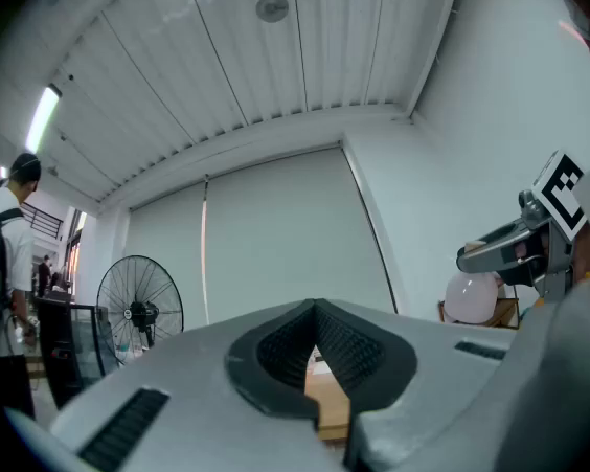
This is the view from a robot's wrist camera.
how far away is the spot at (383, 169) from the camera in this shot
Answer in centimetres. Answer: 135.0 centimetres
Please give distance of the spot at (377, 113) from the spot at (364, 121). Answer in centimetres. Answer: 20.2 centimetres
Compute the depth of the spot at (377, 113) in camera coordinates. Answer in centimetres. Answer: 143.6 centimetres
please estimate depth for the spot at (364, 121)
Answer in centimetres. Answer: 151.6 centimetres
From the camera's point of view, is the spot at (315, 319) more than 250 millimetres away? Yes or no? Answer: no
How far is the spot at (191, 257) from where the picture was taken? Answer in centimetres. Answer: 162.6 centimetres
